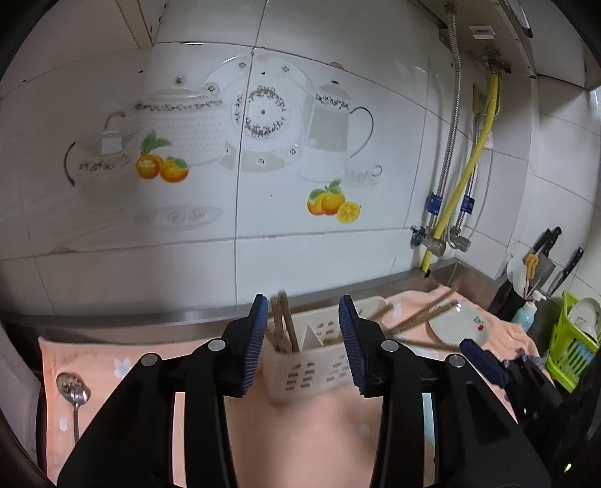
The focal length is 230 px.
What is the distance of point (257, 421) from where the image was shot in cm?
25.9

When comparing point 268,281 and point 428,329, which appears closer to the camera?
point 268,281

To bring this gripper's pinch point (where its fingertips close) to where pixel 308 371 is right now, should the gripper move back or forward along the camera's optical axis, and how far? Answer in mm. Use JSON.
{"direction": "forward", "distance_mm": 135}

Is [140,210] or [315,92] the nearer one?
[140,210]

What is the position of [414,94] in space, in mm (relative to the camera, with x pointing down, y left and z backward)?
(-271, -204, -322)

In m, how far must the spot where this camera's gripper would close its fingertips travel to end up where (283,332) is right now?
0.087

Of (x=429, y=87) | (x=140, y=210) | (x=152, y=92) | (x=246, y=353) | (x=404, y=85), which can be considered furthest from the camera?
(x=429, y=87)

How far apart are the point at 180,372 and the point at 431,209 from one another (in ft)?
1.602

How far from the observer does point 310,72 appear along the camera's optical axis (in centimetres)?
24.2

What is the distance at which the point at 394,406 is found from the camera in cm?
4.9

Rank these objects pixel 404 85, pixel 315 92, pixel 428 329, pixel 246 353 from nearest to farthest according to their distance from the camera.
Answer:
pixel 246 353
pixel 315 92
pixel 404 85
pixel 428 329

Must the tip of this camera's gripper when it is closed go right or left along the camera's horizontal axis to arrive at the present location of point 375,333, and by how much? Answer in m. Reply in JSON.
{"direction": "right", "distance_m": 0.031}

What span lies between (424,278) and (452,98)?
1.477 ft

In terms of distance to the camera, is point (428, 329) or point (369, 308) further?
point (428, 329)

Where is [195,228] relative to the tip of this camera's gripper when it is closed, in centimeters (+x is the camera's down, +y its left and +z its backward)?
(-5.3, 13.4, -13.5)

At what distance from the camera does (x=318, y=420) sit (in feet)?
0.896

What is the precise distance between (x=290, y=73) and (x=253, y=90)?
0.176 ft

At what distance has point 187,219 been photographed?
10.11 inches

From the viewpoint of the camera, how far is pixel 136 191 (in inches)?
8.37

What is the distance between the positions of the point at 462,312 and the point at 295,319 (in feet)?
1.624

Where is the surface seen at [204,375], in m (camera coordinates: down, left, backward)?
(0.043, 0.032, -0.061)

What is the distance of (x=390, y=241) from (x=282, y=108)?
1.048 feet

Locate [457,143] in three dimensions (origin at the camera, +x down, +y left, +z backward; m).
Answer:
(-0.240, -0.372, -0.427)

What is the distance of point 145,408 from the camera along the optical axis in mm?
42

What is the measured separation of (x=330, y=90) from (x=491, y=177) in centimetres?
53.9

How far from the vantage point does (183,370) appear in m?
0.064

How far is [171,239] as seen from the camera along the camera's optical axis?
257 mm
